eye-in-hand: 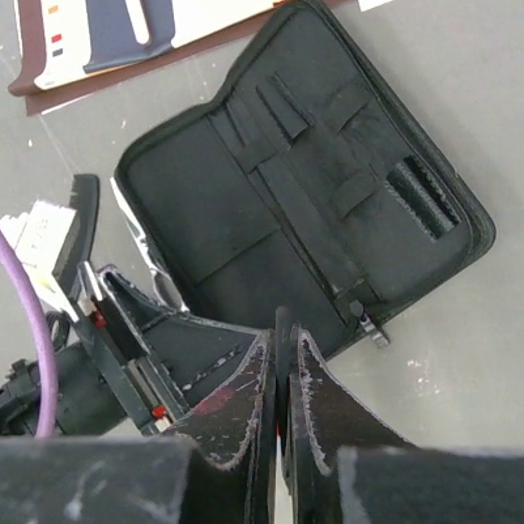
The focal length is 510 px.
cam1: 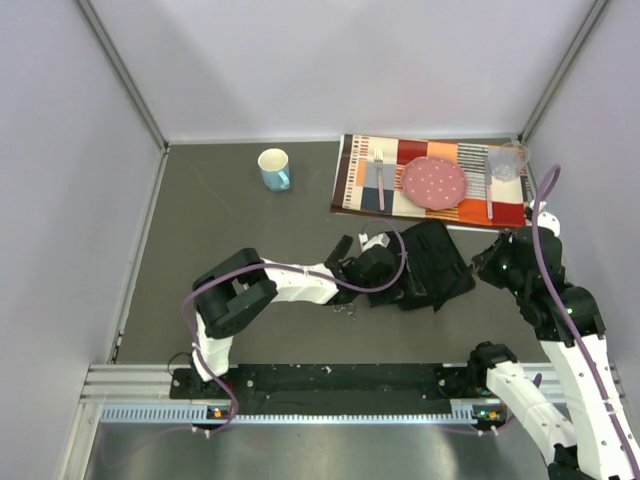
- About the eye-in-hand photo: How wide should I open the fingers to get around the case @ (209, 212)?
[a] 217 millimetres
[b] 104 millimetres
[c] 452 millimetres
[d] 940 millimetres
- a
